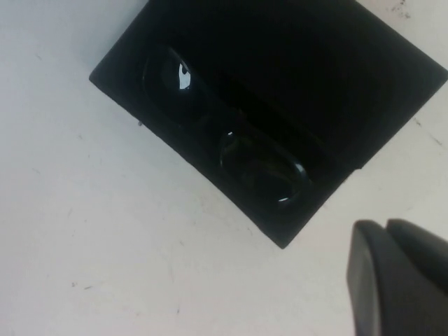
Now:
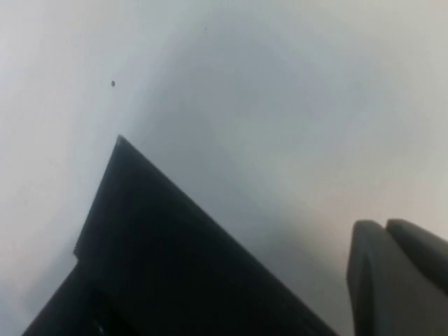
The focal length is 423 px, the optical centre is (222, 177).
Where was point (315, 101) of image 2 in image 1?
out of view
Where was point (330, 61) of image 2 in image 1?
out of view
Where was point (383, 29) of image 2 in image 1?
out of view
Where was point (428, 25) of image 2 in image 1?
out of view
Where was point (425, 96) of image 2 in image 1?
out of view
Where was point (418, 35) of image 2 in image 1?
out of view
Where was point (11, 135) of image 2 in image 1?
out of view
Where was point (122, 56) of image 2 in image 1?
out of view
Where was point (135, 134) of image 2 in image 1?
out of view
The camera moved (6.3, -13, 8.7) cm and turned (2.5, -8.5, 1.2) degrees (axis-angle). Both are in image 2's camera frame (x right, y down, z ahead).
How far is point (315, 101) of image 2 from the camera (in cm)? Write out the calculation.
Same point in image 1: out of view, so can't triangulate
Estimated depth ≈ 23.9 cm
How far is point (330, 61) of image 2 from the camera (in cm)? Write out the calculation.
Same point in image 1: out of view, so can't triangulate
Estimated depth ≈ 23.8 cm
